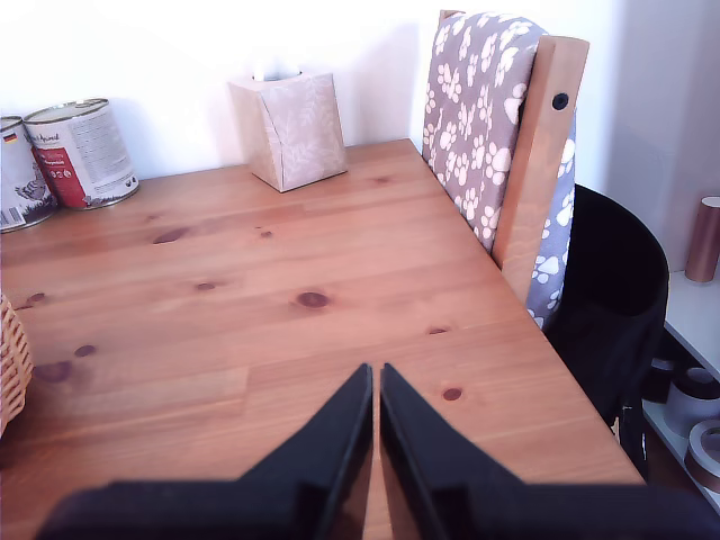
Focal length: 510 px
Query: Compared with the surface at (x=306, y=125), is the surface at (x=241, y=452) closer to the camera? Reply YES or NO.
Result: YES
Query: So how far away from us is the surface at (x=677, y=424) in this picture?
Result: about 104.5 cm
Query: depth from camera for the surface at (x=163, y=468)
Result: about 28.5 cm
Query: Which is the closer of the two, the surface at (x=149, y=137) or the surface at (x=489, y=515)?
Result: the surface at (x=489, y=515)
Query: In this picture, how far from the camera is the surface at (x=171, y=402)?
Result: about 33.0 cm
